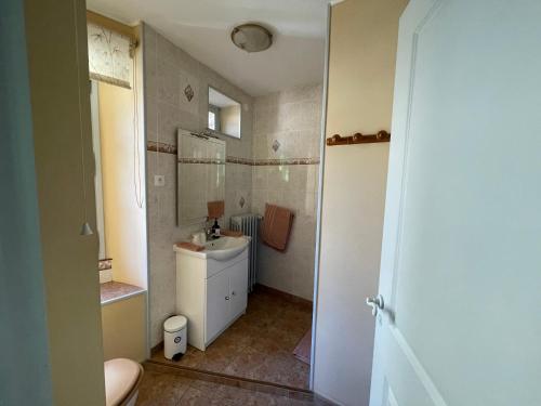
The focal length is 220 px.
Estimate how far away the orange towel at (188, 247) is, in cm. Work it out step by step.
Edges: (176, 243), (203, 249)
Actual size ≈ 22.4 cm
Apparent size = √((203 - 176)² + (249 - 243)²) = 28 px
Distance = focal length × actual size / apparent size = 220 × 22.4 / 28 = 176.0 cm
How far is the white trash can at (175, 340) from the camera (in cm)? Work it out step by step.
Edges: (172, 315), (172, 359)
Actual size ≈ 33.9 cm
Apparent size = 359 - 315 = 44 px
Distance = focal length × actual size / apparent size = 220 × 33.9 / 44 = 169.5 cm
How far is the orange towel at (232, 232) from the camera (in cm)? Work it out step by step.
Edges: (219, 231), (242, 234)
Actual size ≈ 24.2 cm
Apparent size = √((242 - 219)² + (234 - 231)²) = 23 px
Distance = focal length × actual size / apparent size = 220 × 24.2 / 23 = 231.5 cm
